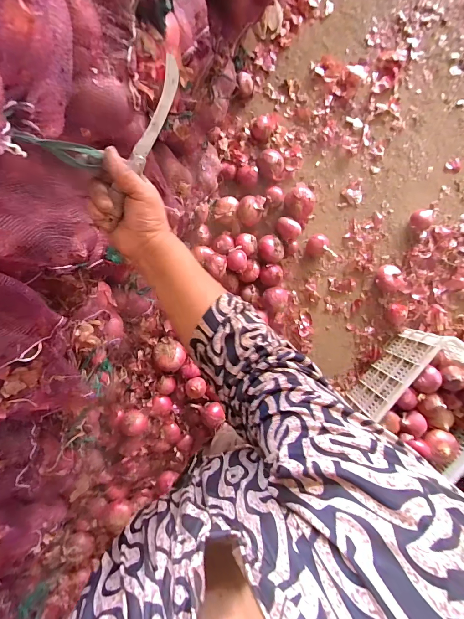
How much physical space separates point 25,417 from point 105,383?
23.7 cm

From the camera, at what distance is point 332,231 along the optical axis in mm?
1314

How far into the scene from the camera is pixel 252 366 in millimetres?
369

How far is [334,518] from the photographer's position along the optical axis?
204mm

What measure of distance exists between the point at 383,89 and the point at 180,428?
156.8 cm

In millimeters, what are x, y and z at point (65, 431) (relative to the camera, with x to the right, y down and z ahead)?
(-488, 357, 917)

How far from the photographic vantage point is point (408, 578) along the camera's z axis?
0.175 m

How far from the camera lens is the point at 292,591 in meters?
0.191

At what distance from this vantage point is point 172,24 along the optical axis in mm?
501

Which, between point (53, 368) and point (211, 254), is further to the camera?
point (211, 254)

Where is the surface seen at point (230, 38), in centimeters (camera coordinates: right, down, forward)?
(-0.3, -68.7, 79.5)

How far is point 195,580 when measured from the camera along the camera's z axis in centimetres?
19.5

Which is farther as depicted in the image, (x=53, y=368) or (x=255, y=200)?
(x=255, y=200)

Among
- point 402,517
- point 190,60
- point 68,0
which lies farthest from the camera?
point 190,60

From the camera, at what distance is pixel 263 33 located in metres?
1.035

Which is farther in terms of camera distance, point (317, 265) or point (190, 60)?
point (317, 265)

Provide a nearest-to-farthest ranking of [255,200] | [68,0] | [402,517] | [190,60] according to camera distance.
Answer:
1. [402,517]
2. [68,0]
3. [190,60]
4. [255,200]

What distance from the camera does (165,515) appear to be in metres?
0.299

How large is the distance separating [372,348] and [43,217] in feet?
4.135

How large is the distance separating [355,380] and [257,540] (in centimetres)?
123.7

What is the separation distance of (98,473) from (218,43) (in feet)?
4.799

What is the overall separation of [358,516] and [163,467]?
1.281 meters

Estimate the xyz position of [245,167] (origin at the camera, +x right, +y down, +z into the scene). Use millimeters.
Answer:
(53, -542, 1199)
